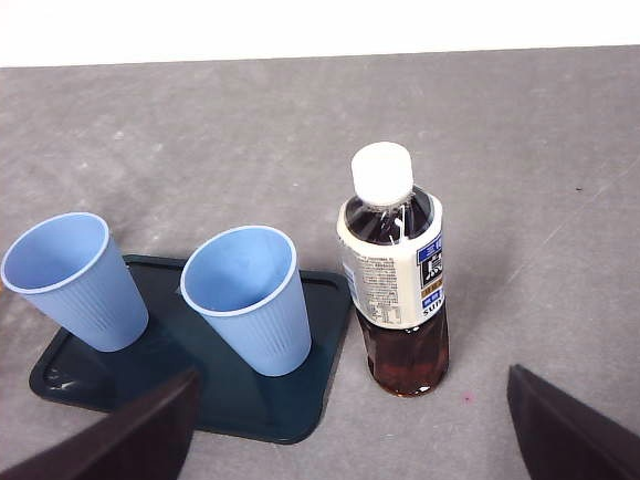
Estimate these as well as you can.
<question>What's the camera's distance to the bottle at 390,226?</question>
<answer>26.1 centimetres</answer>
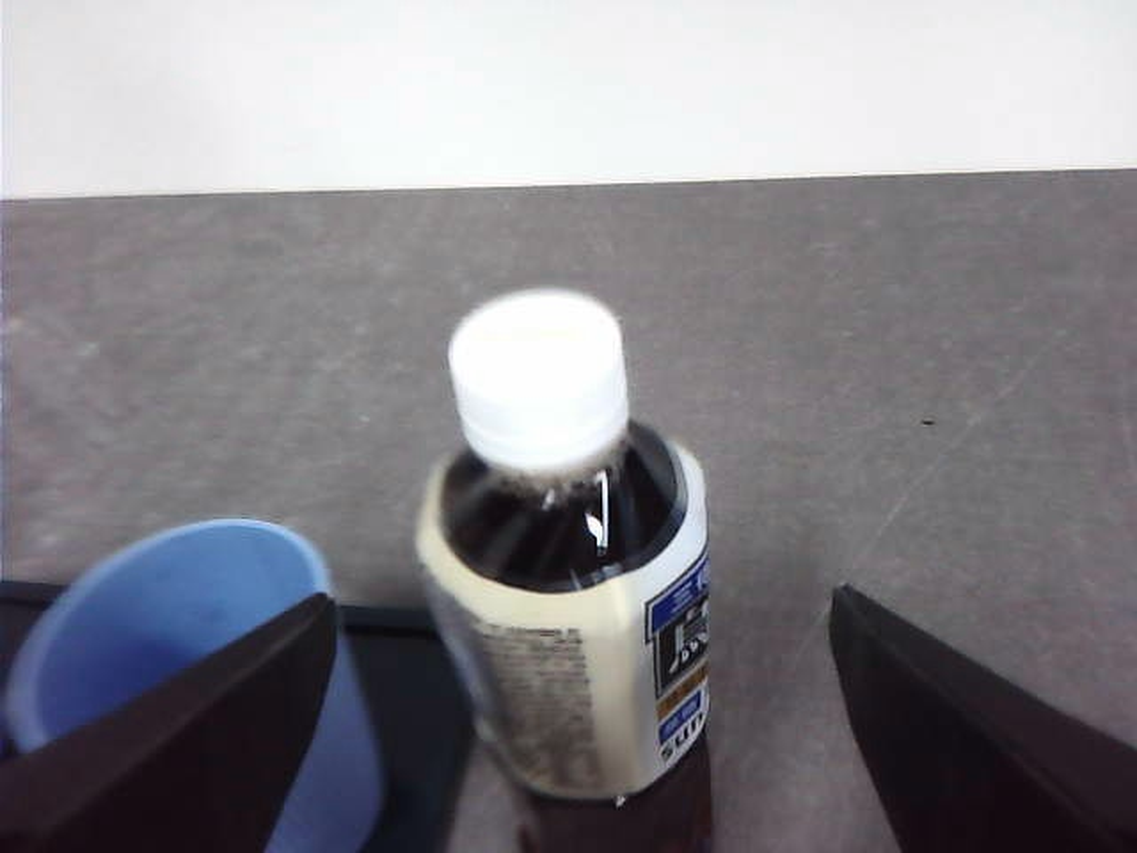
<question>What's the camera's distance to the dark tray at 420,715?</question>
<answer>30.8 centimetres</answer>
